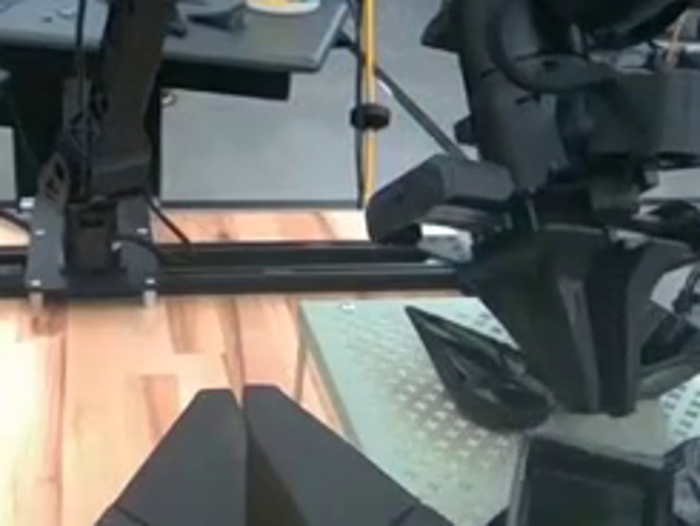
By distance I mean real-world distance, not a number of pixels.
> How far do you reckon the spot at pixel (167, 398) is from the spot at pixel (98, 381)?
58 mm
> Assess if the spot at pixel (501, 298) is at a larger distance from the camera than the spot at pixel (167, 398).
nope
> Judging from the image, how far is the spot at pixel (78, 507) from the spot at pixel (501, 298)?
330 mm
